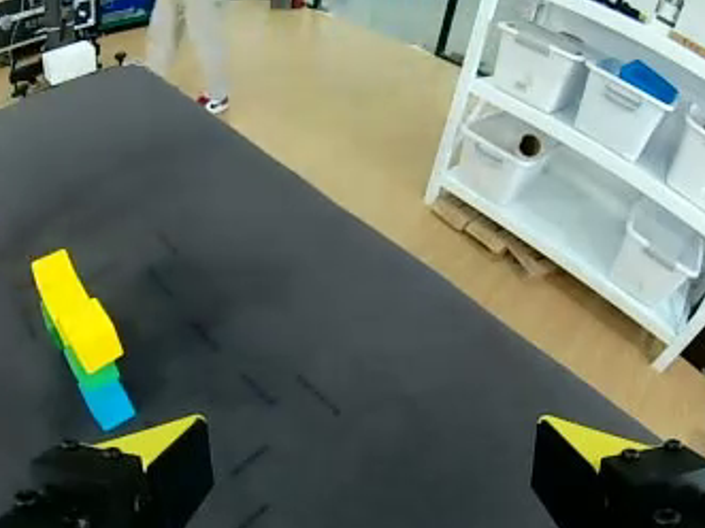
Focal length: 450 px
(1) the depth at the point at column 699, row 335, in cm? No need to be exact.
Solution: roughly 123 cm
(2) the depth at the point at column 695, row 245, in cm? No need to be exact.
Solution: roughly 118 cm
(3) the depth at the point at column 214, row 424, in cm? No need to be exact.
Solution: roughly 30 cm
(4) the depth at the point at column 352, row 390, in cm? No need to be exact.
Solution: roughly 34 cm
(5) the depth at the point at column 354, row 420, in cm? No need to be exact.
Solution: roughly 32 cm
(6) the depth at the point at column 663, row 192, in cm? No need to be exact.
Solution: roughly 108 cm
